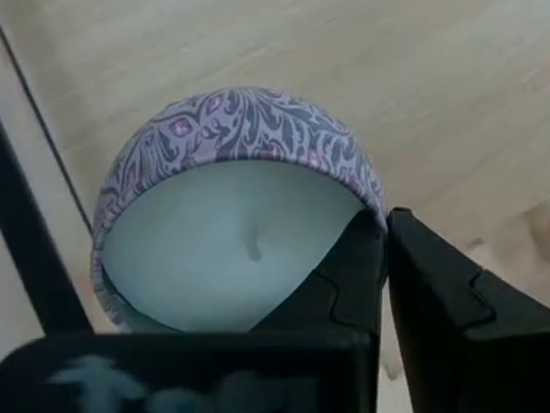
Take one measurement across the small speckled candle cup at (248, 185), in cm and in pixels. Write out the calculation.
True size ≈ 6.5 cm
Edges: (100, 300), (335, 119)
Size in pixels = √((335 − 100)² + (300 − 119)²) = 297 px
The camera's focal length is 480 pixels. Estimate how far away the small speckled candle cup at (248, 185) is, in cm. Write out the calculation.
Depth = focal length × true size ÷ size in pixels = 480 × 6.5 ÷ 297 = 10.5 cm
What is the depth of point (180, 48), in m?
0.310
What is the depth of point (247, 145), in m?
0.090
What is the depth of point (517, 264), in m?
0.284
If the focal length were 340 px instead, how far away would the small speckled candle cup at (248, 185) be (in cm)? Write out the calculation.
Depth = focal length × true size ÷ size in pixels = 340 × 6.5 ÷ 297 = 7.4 cm
